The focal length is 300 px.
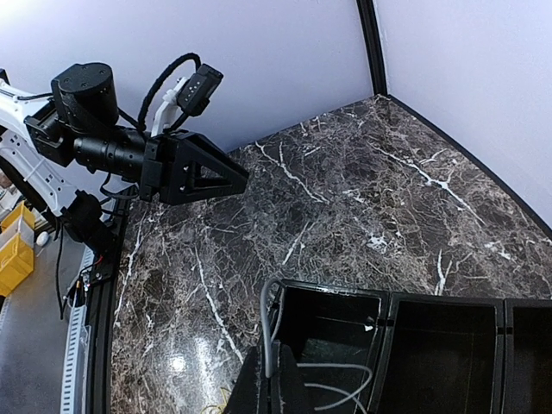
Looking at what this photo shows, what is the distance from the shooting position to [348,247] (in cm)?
41.7

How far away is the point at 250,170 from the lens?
62.3 cm

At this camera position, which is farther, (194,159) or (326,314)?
(326,314)

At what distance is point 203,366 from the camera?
1.163ft

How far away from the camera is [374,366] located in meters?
0.227

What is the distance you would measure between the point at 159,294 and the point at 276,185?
11.61 inches

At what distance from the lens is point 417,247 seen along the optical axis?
0.376m

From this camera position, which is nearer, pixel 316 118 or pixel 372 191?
pixel 372 191

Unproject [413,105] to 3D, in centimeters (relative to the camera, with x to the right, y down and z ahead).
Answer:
(34.7, -24.3, 61.8)

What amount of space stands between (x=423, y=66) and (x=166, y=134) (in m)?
0.528

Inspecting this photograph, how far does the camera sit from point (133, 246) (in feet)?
1.886

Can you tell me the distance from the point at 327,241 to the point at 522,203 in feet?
1.095

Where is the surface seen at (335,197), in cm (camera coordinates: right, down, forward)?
(11.4, -1.8, 49.4)

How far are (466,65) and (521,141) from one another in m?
0.160

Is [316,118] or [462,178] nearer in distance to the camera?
[462,178]

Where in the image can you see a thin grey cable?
(267,350)

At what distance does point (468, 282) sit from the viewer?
1.026 ft

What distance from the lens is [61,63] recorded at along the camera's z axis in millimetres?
498
